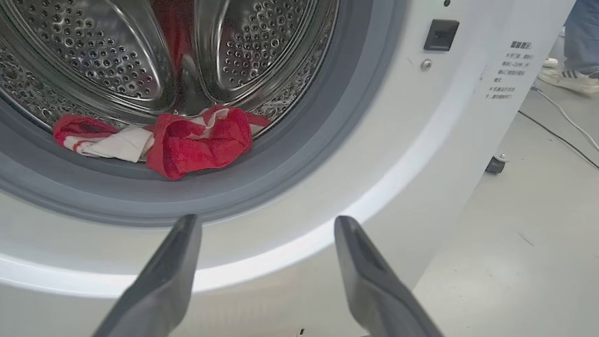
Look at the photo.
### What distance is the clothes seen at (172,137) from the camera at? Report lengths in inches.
about 11.5in

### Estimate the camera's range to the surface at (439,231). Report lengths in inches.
about 14.4in

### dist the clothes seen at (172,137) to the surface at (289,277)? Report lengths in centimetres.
about 18.3cm

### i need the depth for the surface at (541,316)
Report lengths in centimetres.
about 60.4cm

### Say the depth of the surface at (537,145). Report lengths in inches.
about 42.9in

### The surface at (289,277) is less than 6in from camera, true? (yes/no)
no

